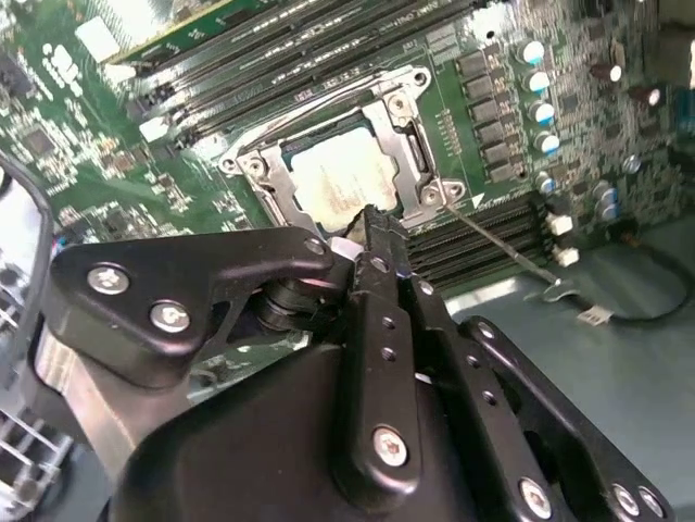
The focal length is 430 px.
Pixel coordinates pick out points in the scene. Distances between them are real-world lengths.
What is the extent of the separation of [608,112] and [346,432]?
19.7 cm

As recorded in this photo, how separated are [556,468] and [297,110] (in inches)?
6.30

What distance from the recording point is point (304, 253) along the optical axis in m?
0.108

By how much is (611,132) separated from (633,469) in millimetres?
160

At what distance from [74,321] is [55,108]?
168 mm

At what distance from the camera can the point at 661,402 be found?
159 millimetres

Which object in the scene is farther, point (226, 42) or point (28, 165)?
point (28, 165)

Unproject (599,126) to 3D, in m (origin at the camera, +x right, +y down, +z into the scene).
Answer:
(0.116, -0.060, 0.195)

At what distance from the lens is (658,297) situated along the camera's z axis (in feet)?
0.627

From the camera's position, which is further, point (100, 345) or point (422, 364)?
point (422, 364)

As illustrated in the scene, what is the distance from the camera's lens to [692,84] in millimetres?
158

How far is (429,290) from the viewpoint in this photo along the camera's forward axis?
0.125 meters

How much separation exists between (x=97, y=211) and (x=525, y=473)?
218 millimetres

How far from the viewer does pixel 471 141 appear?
197mm

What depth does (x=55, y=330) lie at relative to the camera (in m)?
0.066

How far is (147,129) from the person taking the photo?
175 mm

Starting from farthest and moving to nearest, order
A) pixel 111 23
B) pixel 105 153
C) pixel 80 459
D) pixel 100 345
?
pixel 80 459 → pixel 105 153 → pixel 111 23 → pixel 100 345

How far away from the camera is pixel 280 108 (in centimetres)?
18.7

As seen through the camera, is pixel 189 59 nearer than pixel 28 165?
Yes

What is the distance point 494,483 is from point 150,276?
2.56 inches

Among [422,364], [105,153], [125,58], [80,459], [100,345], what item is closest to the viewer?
[100,345]

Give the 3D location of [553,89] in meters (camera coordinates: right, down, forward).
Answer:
(0.090, -0.073, 0.185)

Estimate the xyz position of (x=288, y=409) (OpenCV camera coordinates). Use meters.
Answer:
(-0.009, 0.024, 0.068)
